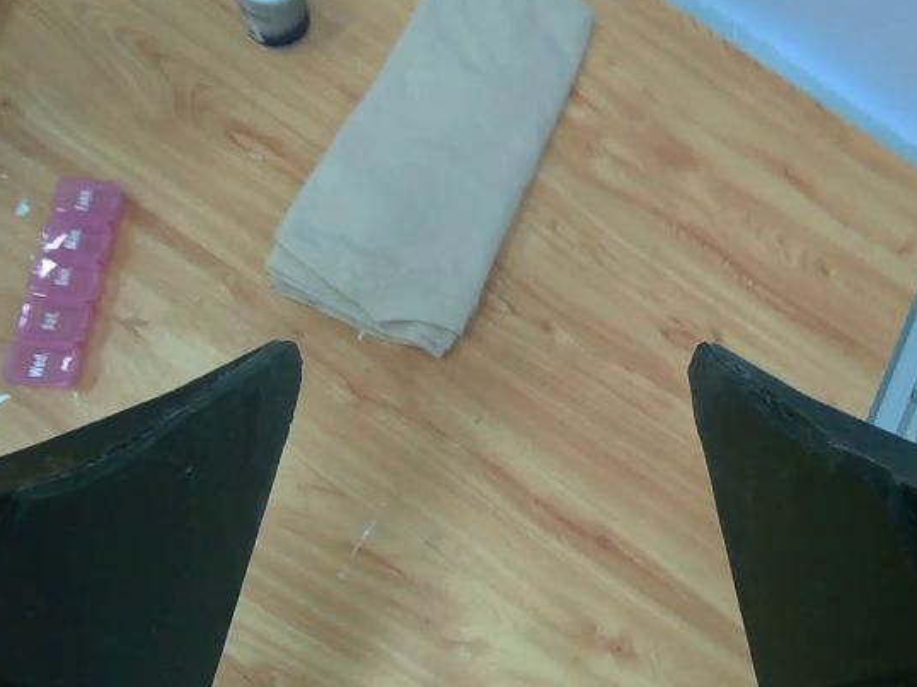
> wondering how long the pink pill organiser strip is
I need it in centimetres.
14.2 cm
